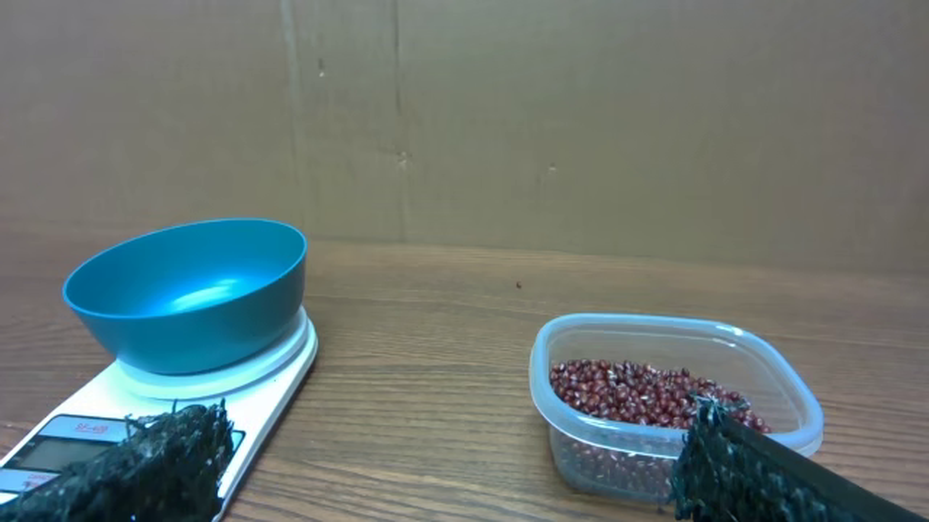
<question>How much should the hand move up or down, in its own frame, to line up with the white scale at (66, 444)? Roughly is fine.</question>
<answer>Down by 16 cm</answer>
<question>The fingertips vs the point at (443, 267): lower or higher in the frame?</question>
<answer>Lower</answer>
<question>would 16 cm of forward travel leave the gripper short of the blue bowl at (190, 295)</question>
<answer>Yes</answer>
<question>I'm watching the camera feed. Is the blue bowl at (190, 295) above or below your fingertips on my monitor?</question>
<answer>Above</answer>
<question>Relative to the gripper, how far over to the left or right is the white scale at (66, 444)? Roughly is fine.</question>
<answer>Left by 26 cm</answer>
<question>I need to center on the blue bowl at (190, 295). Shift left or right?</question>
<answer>Left</answer>
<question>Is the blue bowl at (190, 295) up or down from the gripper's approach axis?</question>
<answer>Down</answer>
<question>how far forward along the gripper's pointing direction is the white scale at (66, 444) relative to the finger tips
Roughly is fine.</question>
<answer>About 15 cm</answer>
